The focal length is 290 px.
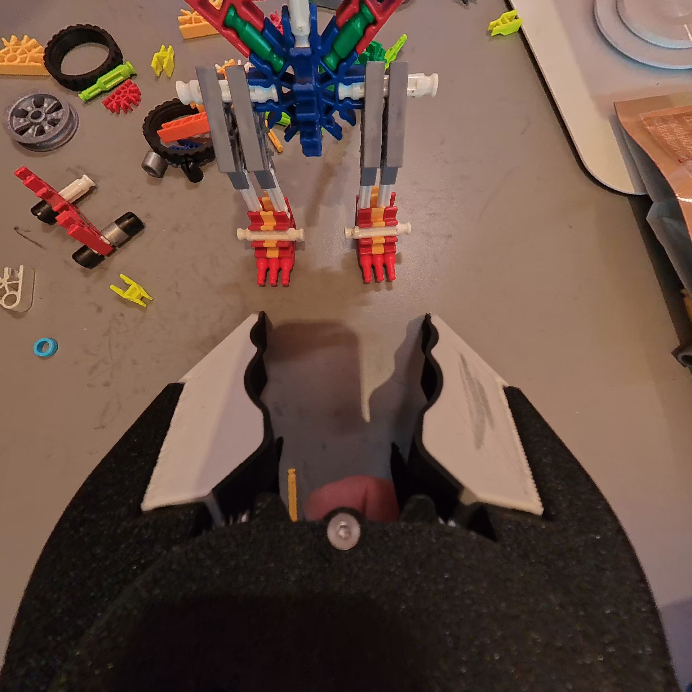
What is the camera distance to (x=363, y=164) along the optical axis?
10.6cm

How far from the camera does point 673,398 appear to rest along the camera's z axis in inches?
5.61

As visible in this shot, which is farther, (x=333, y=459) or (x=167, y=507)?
(x=333, y=459)

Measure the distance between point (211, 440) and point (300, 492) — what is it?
79 millimetres

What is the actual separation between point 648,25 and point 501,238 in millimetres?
161

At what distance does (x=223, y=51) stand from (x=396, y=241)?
0.172 metres

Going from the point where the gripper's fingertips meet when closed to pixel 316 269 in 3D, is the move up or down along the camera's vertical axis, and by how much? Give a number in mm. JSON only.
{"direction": "up", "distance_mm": 27}

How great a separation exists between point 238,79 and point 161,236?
101mm

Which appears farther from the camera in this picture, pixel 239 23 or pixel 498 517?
pixel 239 23

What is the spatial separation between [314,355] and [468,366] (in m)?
0.077

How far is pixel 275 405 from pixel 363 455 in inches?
1.95

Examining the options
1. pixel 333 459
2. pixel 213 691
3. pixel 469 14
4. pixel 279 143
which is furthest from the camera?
pixel 469 14

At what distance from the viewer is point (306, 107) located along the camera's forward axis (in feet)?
0.297

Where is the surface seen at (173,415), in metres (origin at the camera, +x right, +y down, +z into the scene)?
(-0.047, 0.019, 0.079)

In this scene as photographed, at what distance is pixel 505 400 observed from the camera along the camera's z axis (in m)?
0.085

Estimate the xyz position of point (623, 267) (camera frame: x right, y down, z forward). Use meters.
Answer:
(0.150, -0.042, 0.156)

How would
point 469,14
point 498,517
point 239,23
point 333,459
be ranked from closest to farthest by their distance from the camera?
point 498,517
point 239,23
point 333,459
point 469,14

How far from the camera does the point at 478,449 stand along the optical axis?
0.233 ft

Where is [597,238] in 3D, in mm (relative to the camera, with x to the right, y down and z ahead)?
(138, -59, 160)

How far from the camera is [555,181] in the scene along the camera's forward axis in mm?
167

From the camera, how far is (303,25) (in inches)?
3.17

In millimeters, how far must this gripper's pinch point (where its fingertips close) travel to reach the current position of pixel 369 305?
14

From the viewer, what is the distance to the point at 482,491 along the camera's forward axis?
2.44 inches

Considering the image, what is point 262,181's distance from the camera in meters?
0.118

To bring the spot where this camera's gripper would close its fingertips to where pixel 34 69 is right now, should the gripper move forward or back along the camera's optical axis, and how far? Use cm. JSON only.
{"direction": "forward", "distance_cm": 2.8}

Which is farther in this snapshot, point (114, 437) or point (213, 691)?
point (114, 437)

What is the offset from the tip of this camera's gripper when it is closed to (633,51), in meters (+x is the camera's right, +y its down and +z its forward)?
(0.172, -0.162, 0.022)
